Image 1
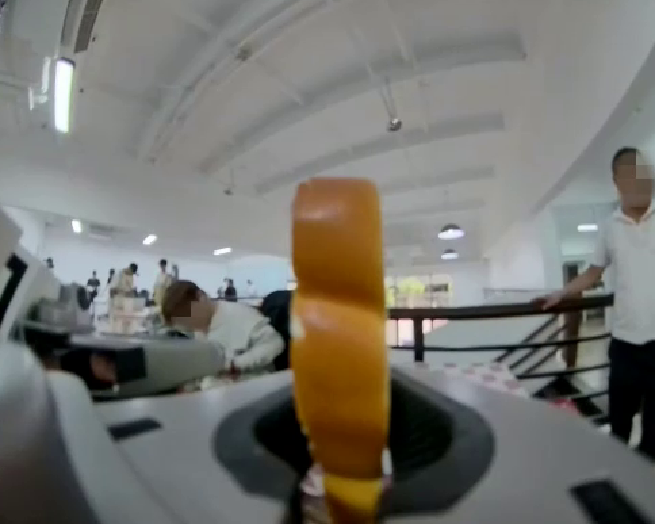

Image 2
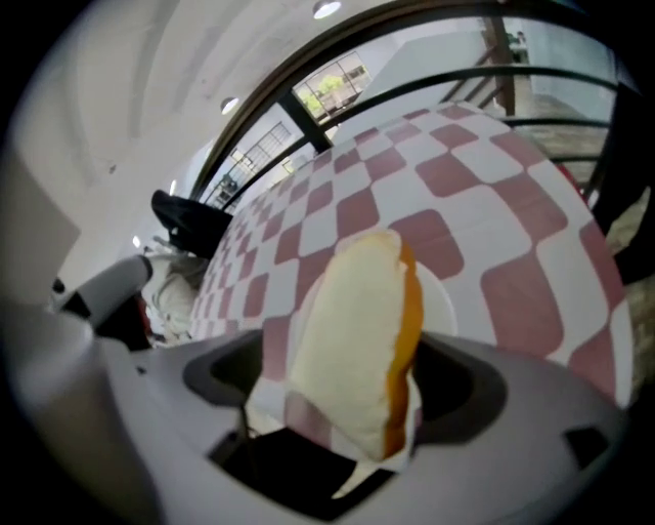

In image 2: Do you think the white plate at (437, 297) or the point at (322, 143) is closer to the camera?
The white plate at (437, 297) is closer.
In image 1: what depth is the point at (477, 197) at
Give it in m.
Close to 4.10 meters.
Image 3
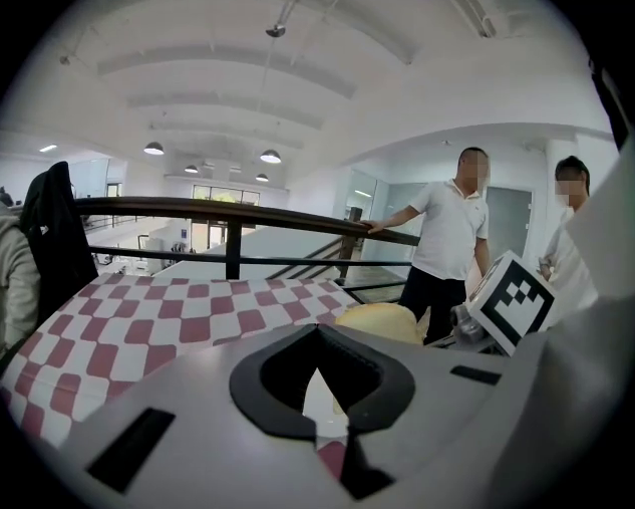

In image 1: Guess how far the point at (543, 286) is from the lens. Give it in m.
The camera is 2.08 meters from the point at (543, 286).
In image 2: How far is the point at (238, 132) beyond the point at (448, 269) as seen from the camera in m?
About 0.30 meters.
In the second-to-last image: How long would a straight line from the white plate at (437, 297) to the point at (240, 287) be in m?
0.35 meters
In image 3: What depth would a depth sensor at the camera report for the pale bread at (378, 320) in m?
Depth: 0.15 meters.
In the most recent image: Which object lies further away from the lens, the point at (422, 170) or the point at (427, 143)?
The farther one is the point at (422, 170).
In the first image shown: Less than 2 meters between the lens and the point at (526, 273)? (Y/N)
N
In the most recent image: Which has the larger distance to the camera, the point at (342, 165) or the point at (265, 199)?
It would be the point at (265, 199).
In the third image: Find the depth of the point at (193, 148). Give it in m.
Approximately 3.78 meters.
